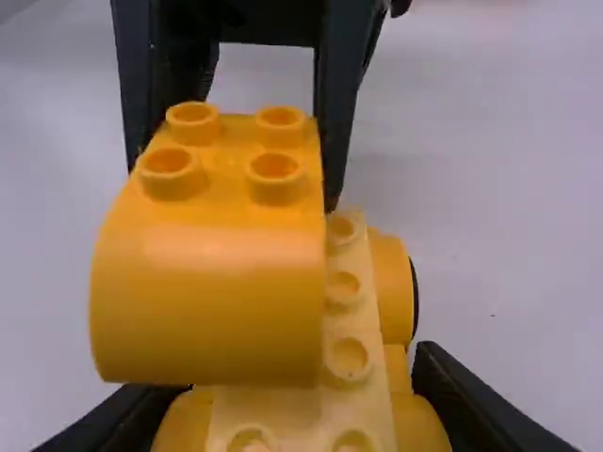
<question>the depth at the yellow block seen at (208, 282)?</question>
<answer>approx. 4.7 cm</answer>
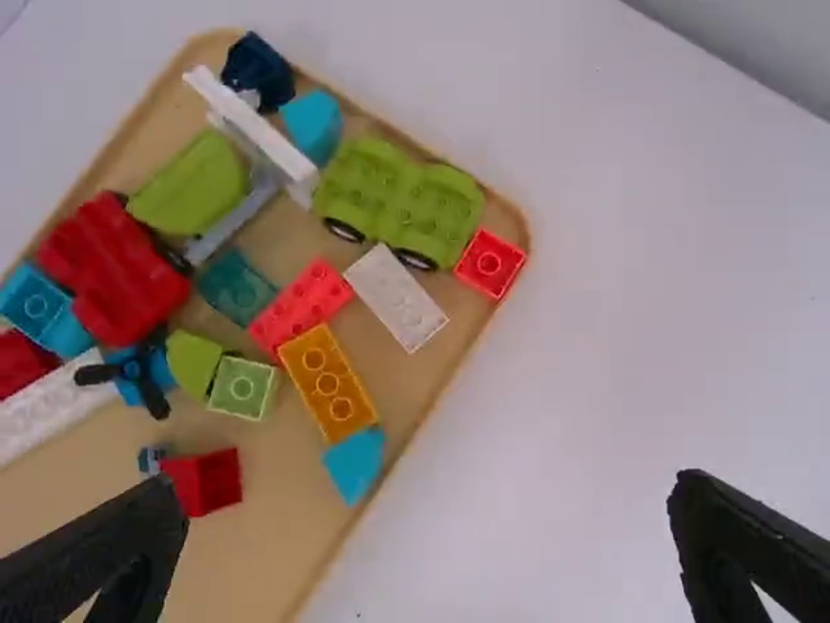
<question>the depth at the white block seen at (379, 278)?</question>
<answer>approx. 30.9 cm</answer>
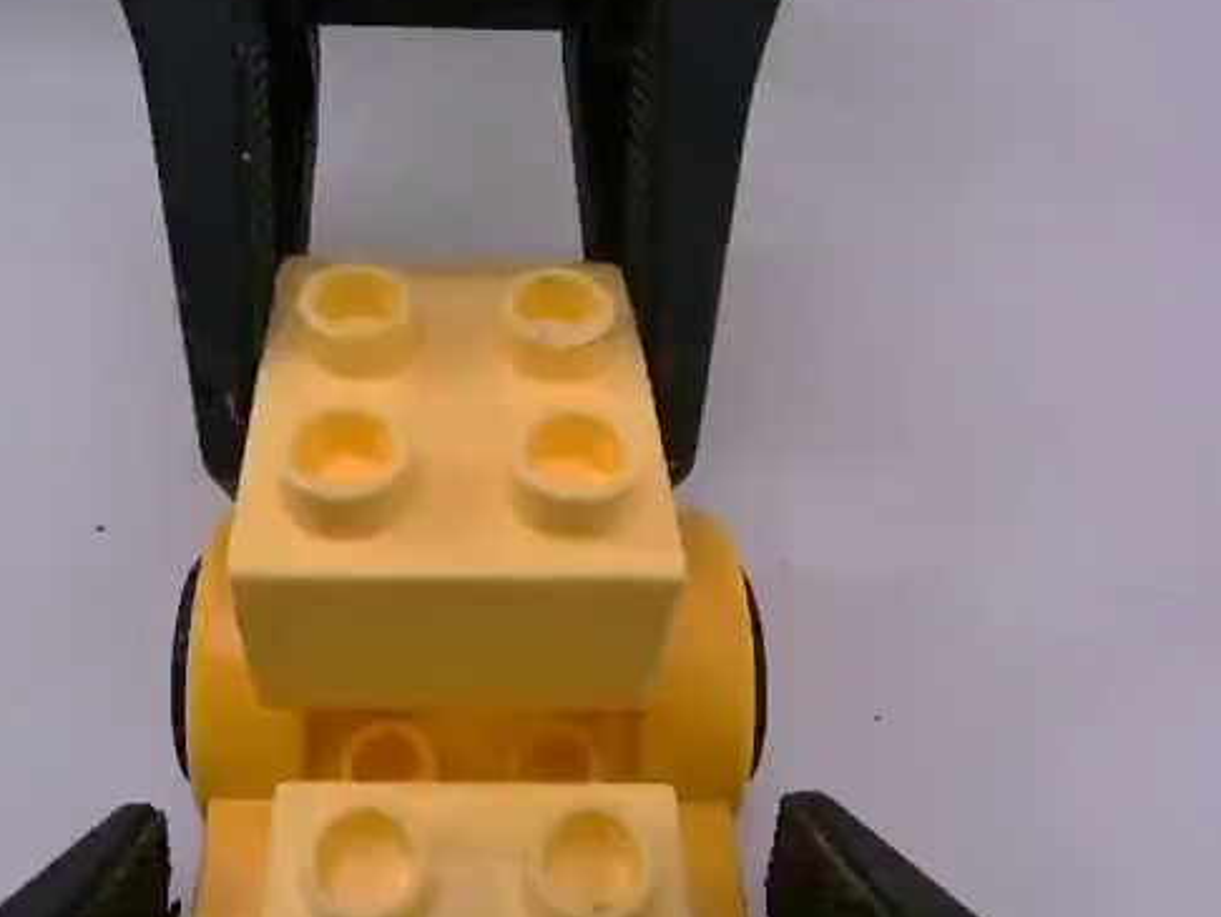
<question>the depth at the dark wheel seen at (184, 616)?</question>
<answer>approx. 9.8 cm</answer>
